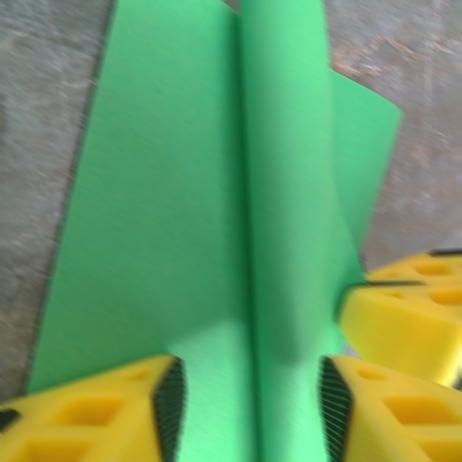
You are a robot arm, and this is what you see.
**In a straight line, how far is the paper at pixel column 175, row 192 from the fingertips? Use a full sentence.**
The paper at pixel column 175, row 192 sits 0.047 metres from the gripper's fingertips.

